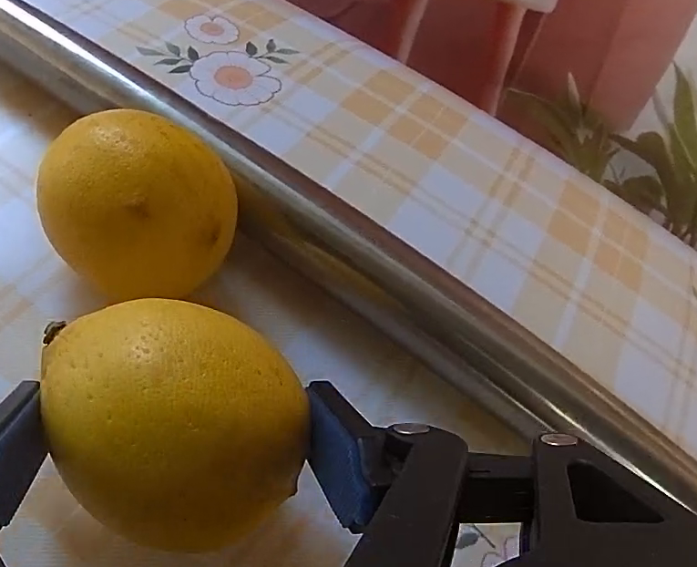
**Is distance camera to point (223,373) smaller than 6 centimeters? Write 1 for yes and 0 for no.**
0

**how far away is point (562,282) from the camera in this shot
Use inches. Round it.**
11 inches

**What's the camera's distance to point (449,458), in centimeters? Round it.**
9 centimeters

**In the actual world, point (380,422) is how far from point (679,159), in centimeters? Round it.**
47 centimeters

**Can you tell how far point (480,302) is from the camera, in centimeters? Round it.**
21 centimeters

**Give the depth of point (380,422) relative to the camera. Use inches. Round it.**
8 inches

